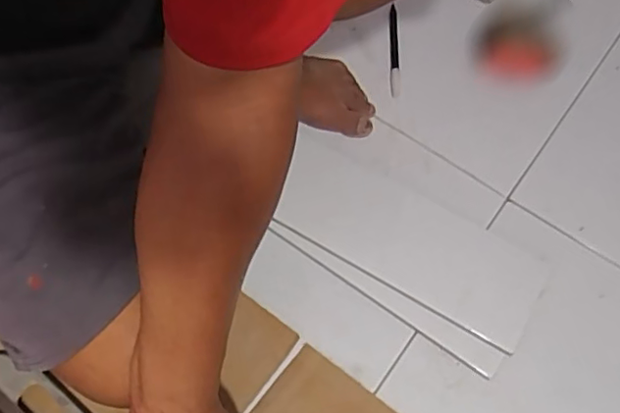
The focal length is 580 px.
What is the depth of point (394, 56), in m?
0.722
